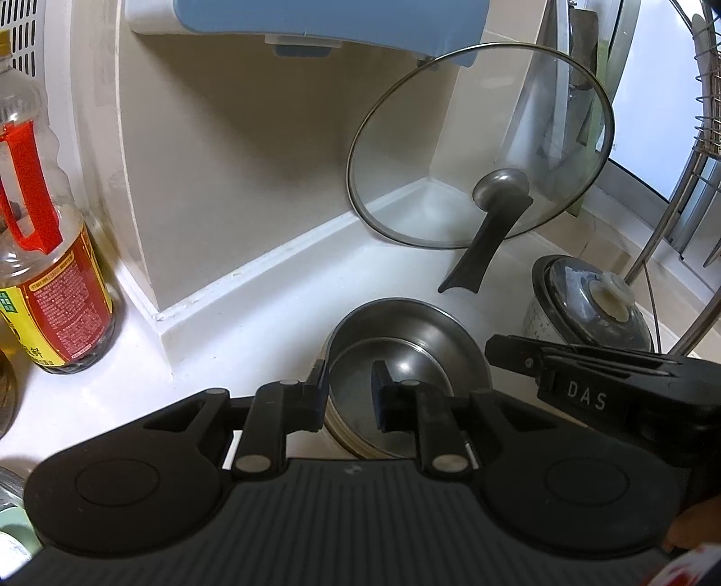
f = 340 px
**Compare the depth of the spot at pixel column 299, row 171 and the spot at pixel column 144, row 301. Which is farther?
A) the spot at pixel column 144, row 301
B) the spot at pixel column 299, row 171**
B

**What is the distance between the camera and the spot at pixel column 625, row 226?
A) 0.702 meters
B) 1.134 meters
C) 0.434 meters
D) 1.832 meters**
C

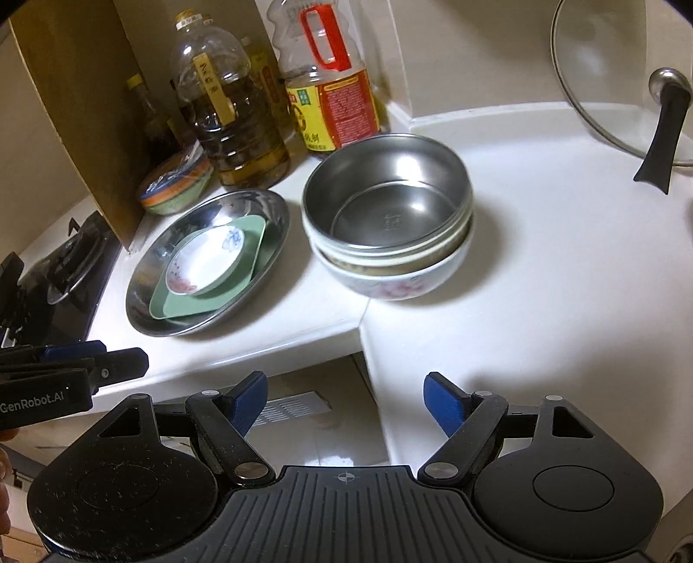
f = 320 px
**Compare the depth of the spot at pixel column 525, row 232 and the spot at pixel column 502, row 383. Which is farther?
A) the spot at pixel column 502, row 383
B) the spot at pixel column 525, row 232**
B

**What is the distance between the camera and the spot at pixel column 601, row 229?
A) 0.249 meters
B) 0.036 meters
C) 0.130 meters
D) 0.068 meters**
A

